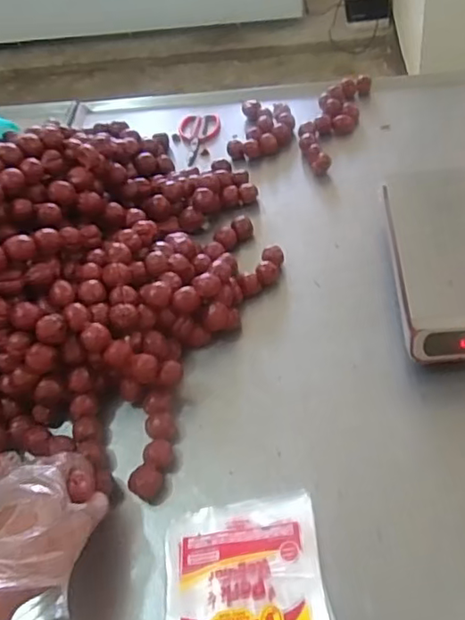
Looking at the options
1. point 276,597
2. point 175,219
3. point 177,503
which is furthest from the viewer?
point 175,219

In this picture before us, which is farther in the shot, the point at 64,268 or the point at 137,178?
the point at 137,178

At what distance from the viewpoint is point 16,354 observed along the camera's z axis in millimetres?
718

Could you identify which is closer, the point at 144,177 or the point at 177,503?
the point at 177,503

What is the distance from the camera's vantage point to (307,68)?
7.923 ft

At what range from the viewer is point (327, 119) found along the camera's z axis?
3.364ft

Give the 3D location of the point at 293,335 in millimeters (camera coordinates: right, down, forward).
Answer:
(86, 35, 804)

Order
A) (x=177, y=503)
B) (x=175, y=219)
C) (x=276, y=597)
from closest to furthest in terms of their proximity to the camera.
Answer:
(x=276, y=597) < (x=177, y=503) < (x=175, y=219)

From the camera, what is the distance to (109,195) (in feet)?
2.905

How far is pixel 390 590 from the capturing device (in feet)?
1.961

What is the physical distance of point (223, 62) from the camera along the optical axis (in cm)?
255.7

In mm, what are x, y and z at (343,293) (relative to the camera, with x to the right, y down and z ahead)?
(162, -26, 829)

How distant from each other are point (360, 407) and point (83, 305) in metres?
0.369

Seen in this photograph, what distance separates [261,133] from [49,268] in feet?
1.537

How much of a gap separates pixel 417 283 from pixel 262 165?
446 millimetres

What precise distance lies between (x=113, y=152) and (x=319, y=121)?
37.3 cm

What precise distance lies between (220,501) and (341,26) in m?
2.492

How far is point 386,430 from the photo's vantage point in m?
0.694

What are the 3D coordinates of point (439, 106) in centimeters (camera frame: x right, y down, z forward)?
(39.9, -39.3, 106.3)

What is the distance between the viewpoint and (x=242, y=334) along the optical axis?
2.681ft

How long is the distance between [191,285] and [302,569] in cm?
37.3

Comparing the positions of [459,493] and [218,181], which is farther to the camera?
[218,181]

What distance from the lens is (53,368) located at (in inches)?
28.70
